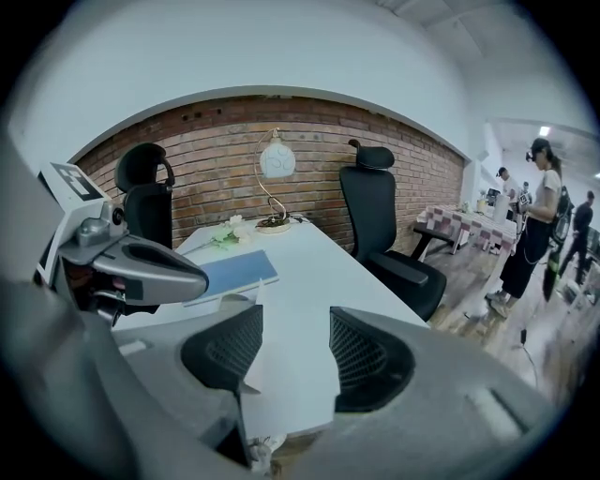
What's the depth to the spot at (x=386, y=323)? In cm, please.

I'd say 6.9 cm.

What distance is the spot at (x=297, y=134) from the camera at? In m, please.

Around 0.691 m.

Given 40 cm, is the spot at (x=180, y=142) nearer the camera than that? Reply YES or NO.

NO

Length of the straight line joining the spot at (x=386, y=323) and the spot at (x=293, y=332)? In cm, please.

16.4 cm or so.

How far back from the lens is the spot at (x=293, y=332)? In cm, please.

About 19.2 cm.

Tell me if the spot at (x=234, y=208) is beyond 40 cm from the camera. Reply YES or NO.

YES

